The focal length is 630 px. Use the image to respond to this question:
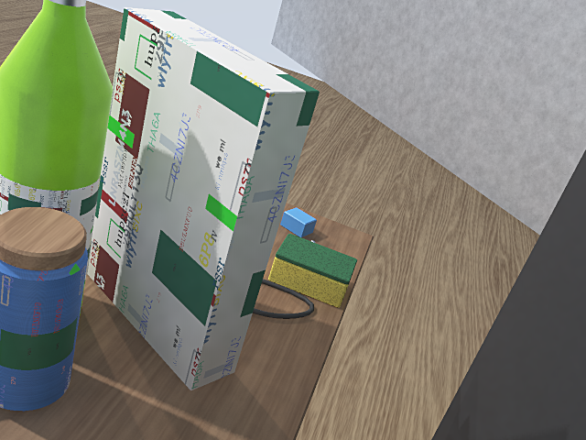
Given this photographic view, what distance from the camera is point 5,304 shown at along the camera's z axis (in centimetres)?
44.0

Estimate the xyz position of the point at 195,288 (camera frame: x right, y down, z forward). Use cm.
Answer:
(-8.4, 5.8, 53.6)

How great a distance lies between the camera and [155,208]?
0.56 metres

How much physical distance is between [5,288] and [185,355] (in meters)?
0.18

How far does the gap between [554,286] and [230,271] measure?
0.42 metres

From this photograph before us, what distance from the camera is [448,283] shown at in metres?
2.74

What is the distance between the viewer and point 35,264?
428 millimetres

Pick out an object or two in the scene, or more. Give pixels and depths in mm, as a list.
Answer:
- box (193, 187): 516 mm
- block (298, 222): 871 mm

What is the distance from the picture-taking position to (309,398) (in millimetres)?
602

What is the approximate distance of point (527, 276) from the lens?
869mm

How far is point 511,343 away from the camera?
2.696ft

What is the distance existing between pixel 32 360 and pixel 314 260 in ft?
1.19

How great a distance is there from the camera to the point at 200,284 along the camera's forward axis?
1.739ft

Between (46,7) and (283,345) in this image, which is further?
(283,345)

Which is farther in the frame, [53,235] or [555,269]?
[555,269]

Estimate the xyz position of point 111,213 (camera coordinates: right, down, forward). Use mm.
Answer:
(-180, -7, 616)

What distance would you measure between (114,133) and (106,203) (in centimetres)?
7.5

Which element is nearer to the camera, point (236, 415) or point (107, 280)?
point (236, 415)
